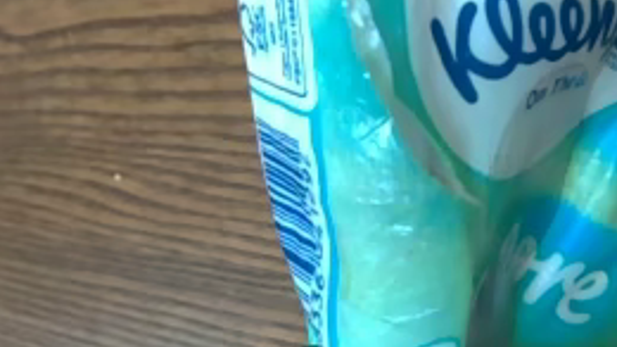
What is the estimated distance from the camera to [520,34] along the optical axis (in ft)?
0.225

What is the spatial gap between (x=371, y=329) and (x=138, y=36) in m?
0.134

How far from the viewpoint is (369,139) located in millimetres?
68

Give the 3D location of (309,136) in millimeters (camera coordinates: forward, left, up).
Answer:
(71, 0, 3)

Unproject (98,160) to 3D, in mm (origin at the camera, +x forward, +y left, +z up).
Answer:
(210, 55, 4)

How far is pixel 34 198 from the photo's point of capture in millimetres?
234

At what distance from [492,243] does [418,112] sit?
0.020 metres

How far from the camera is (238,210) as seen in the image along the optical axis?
18.0 centimetres

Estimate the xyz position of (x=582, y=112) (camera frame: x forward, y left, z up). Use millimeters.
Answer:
(80, -30, 6)

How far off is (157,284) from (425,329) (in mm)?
141

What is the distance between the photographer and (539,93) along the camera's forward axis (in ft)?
0.239

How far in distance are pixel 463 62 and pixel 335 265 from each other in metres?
0.022

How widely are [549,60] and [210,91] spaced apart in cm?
11.6

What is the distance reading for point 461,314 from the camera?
0.074 meters

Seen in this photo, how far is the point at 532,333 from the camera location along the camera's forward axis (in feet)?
0.301

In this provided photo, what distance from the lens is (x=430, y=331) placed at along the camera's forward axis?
0.073m

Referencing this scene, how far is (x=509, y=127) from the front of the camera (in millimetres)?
72
